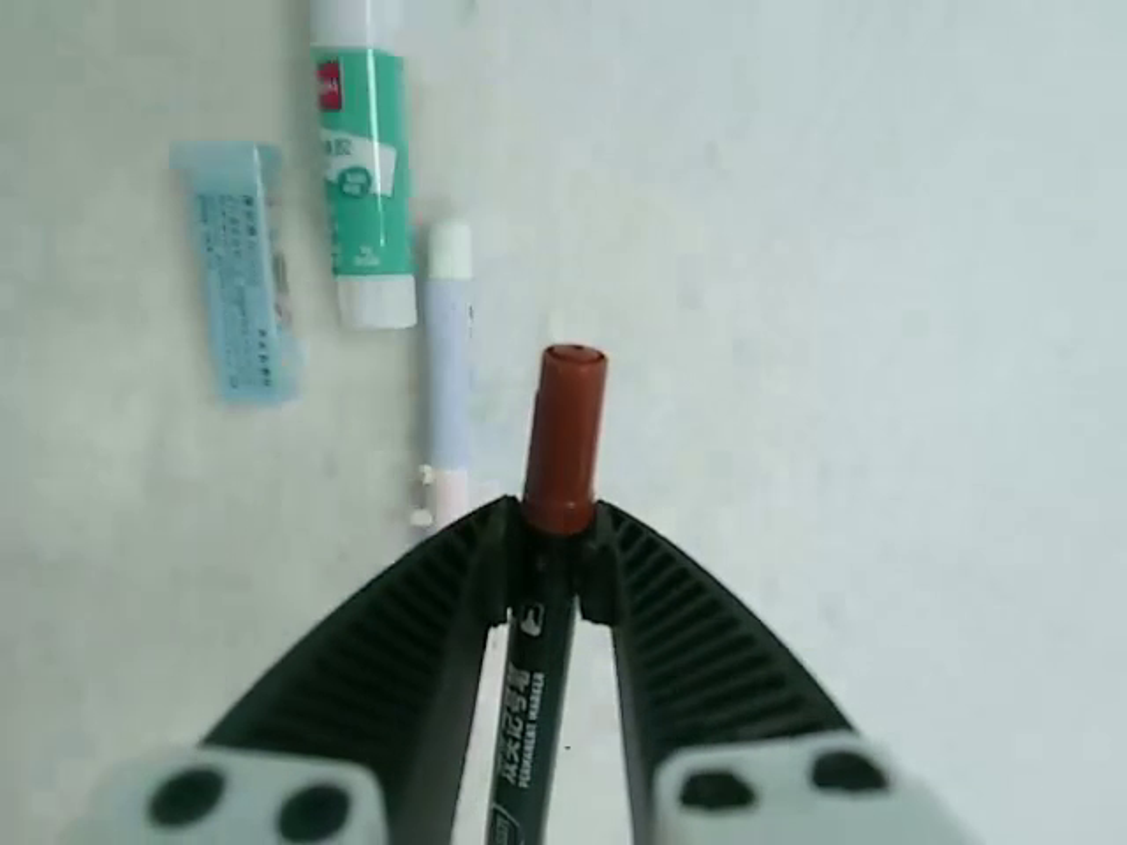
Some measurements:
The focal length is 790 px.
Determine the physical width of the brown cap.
approximately 11mm
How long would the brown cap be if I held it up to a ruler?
approximately 32mm
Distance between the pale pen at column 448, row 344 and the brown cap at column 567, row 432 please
approximately 121mm
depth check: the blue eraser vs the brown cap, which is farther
the blue eraser
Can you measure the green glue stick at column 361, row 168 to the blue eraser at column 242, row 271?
approximately 46mm
